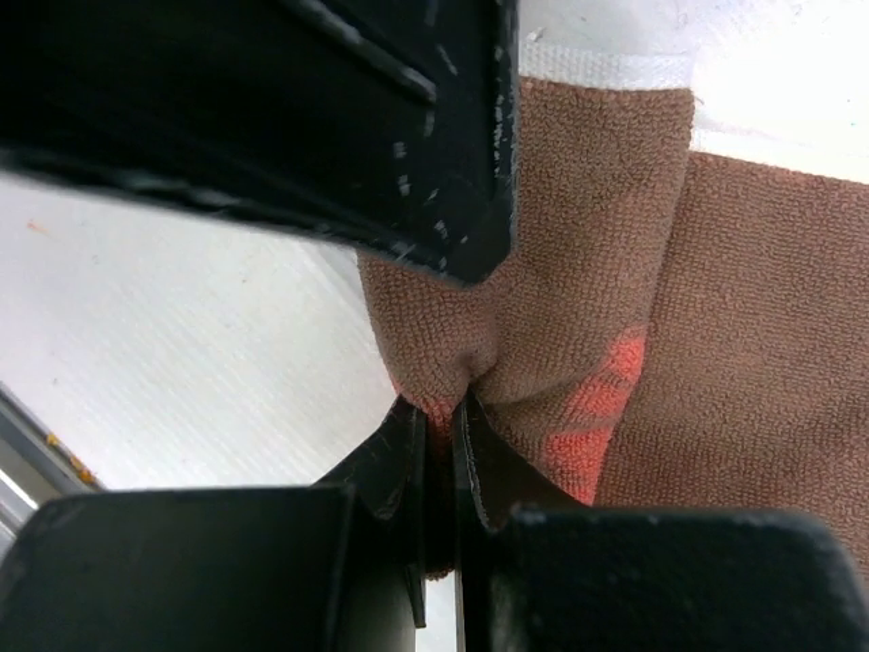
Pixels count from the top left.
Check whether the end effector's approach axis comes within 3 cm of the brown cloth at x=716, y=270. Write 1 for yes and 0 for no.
0
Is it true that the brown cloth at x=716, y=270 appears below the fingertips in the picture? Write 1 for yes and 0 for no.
0.
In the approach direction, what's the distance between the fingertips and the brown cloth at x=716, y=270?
That'd be 0.02 m.
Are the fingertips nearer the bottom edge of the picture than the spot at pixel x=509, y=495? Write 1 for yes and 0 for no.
0.
